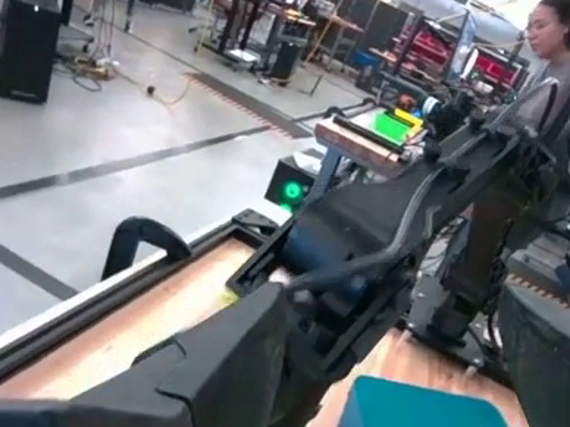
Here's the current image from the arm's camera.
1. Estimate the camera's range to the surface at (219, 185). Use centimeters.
319.1 centimeters
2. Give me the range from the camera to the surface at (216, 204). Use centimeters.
293.6 centimeters
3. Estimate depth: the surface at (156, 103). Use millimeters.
4134 millimeters
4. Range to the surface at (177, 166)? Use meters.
3.213 meters
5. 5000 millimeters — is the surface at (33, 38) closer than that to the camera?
yes
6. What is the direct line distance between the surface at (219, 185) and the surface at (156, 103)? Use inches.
53.0 inches
